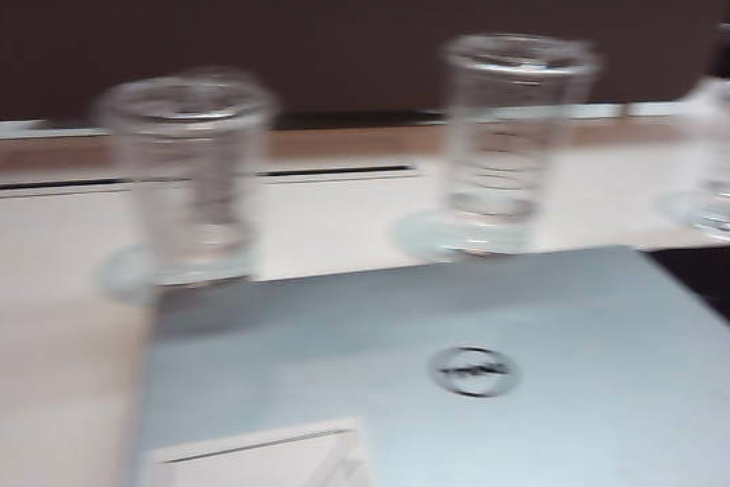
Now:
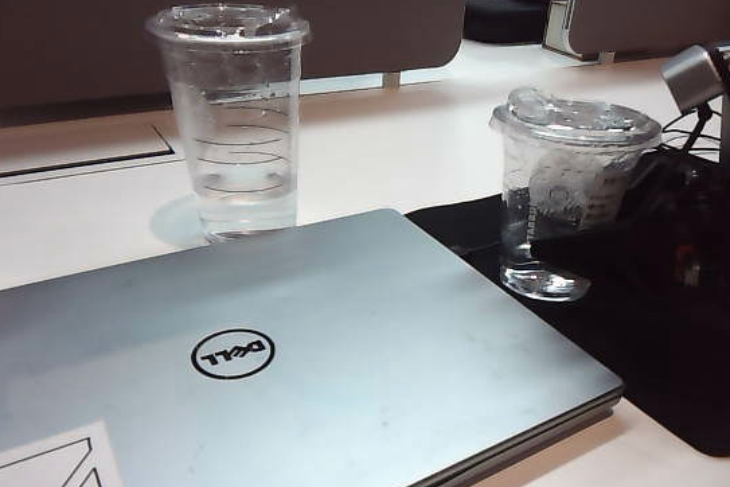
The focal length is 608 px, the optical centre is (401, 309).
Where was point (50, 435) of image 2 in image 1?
[316, 418]
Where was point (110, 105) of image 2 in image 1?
[357, 119]
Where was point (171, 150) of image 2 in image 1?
[414, 165]
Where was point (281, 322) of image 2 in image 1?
[522, 346]
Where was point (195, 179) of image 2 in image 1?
[441, 196]
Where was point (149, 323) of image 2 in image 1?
[398, 329]
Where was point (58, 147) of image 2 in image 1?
[313, 154]
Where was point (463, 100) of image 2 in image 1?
[704, 137]
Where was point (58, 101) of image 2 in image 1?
[315, 112]
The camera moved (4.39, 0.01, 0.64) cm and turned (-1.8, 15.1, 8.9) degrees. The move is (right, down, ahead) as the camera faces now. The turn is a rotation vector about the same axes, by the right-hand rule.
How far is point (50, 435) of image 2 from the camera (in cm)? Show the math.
Same point in image 1: (316, 418)
Lens distortion: small
With the camera's turn undone = (316, 418) rotated by (1.8, -15.1, -8.9) degrees = (162, 431)
Shift in x = 162 − 50 = 112 px
Pixels from centre = 162 − 401 = -239 px
Depth = (focal length × move right − pixels from centre × move ahead) / shift = (608 × 4.39 − (-239) × 0.64) / 112 = (2669.12 − (-152.96)) / 112 = 2822.08 / 112 = 25.2 cm
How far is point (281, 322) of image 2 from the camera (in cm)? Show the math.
Same point in image 1: (522, 346)
Lens distortion: small
With the camera's turn undone = (522, 346) rotated by (1.8, -15.1, -8.9) degrees = (363, 320)
Shift in x = 363 − 281 = 82 px
Pixels from centre = 363 − 401 = -38 px
Depth = (focal length × move right − pixels from centre × move ahead) / shift = (608 × 4.39 − (-38) × 0.64) / 82 = (2669.12 − (-24.32)) / 82 = 2693.44 / 82 = 32.8 cm
